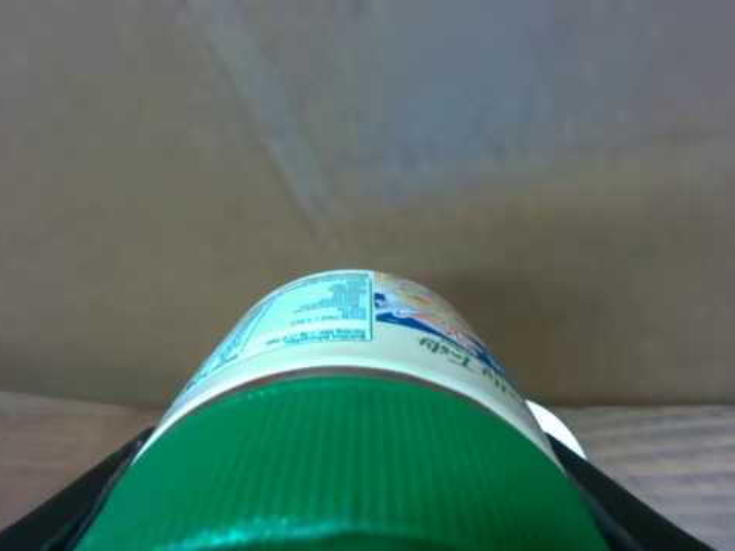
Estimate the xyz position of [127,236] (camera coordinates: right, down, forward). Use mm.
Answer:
(-114, -19, 232)

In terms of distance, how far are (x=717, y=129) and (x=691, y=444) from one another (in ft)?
0.418

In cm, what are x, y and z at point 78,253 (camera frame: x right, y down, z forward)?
(-15.0, -1.2, 25.2)

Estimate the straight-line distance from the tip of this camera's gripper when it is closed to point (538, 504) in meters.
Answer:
0.044

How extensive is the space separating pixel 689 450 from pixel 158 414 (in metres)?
0.303

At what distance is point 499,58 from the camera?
0.134 metres

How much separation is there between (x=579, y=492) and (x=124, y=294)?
10.30 inches

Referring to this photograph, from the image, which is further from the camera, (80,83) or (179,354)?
(179,354)

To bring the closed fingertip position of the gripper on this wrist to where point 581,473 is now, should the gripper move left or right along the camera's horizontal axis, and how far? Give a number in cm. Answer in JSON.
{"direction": "right", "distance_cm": 3.5}

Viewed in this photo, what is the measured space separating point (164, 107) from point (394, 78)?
83 millimetres

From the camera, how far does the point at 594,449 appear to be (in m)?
0.210

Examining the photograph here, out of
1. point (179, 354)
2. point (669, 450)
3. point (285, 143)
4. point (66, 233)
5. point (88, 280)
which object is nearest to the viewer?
point (285, 143)

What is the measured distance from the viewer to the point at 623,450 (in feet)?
0.674

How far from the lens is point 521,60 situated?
133 millimetres

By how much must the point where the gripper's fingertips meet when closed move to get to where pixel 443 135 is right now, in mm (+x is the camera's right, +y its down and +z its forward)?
(26, -78, 60)

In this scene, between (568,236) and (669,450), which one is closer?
(568,236)

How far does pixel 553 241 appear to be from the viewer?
17.5 cm

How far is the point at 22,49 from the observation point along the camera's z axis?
16.7cm

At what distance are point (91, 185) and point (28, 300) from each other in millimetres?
145

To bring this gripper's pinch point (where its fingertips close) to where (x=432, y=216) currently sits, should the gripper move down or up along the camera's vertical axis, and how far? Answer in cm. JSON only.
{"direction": "up", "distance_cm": 5.6}

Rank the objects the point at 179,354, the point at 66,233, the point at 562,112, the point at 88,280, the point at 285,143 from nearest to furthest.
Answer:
1. the point at 562,112
2. the point at 285,143
3. the point at 66,233
4. the point at 88,280
5. the point at 179,354

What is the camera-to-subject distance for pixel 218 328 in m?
0.272

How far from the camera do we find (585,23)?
0.405ft

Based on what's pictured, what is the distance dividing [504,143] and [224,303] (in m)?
0.163

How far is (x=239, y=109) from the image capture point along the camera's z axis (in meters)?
0.165

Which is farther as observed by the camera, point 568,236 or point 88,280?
point 88,280

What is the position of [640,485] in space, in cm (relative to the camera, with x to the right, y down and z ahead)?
(10.6, 8.2, 19.4)
